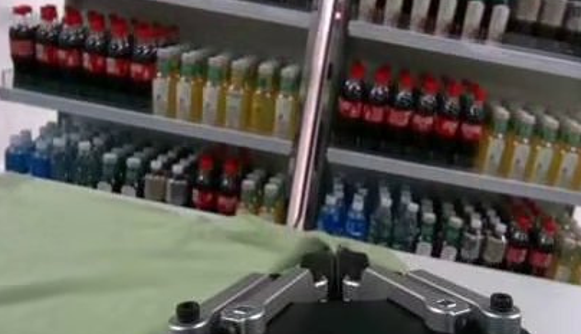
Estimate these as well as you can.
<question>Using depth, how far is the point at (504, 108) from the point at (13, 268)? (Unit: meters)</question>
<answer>1.285 m.</answer>
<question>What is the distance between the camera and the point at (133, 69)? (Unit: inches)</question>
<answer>57.6 in.</answer>
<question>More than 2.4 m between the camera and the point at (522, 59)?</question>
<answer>No.</answer>
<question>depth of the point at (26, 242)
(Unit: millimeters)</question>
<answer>486 mm.</answer>
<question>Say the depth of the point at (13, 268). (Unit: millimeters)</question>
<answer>441 mm.</answer>
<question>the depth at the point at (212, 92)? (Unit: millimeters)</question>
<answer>1438 mm.</answer>
